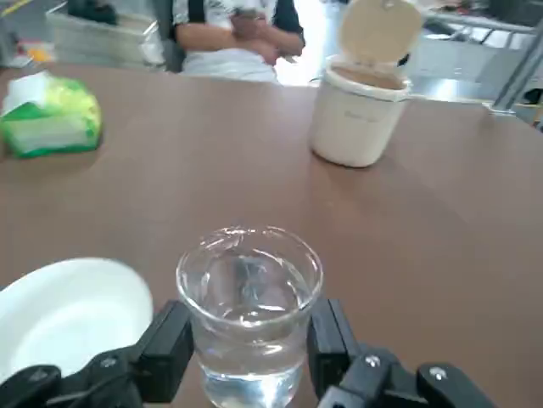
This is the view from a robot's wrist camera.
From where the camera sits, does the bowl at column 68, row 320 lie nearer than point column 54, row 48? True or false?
True.

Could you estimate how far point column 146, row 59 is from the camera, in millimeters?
About 1114 millimeters.

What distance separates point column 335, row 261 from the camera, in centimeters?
About 38.2 centimeters.

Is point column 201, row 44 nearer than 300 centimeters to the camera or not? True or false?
True.

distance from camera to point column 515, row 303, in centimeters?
About 37.5 centimeters.

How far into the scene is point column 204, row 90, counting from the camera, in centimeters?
About 67.6 centimeters.

